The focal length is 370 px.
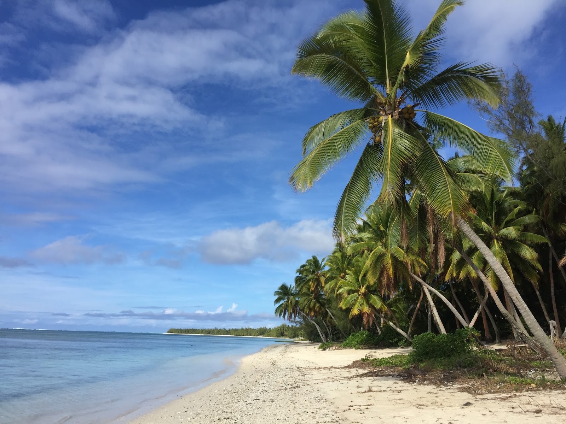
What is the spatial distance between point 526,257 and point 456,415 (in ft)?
44.6

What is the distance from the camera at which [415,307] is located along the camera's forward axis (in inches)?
1089

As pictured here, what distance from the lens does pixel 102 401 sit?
12.8 m

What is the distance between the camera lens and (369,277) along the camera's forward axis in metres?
21.0

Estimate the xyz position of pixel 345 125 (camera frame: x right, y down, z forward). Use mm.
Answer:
(1701, -2347, 10133)

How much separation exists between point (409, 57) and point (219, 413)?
9.30 m

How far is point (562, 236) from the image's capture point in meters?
18.5

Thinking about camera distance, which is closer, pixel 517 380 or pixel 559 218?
pixel 517 380

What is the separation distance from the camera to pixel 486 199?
1780 centimetres

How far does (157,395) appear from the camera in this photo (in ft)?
45.5

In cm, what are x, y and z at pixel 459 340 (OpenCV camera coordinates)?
(549, 401, 1155)

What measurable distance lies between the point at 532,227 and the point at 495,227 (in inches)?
101

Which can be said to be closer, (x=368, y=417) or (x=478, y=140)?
(x=368, y=417)

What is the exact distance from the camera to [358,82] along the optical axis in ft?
32.2

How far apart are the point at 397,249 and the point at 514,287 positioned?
10703 millimetres

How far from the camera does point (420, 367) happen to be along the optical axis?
1159 cm

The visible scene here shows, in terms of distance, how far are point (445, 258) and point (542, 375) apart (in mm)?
11919

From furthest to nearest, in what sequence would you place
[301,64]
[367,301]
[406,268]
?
[367,301] → [406,268] → [301,64]

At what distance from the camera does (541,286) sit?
2122cm

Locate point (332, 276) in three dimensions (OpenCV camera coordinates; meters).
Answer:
(4.95, 6.42, 37.00)

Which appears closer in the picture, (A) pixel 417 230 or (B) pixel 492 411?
(B) pixel 492 411

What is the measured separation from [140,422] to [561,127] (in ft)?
57.1

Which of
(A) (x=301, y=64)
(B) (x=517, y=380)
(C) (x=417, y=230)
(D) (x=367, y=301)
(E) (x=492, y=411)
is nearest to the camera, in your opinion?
(E) (x=492, y=411)
